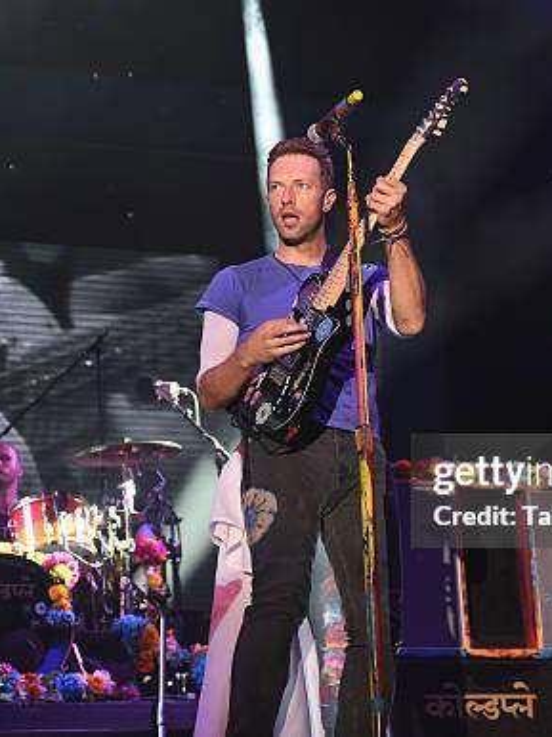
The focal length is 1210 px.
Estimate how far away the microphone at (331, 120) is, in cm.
307.4
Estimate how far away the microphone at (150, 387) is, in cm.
835.5
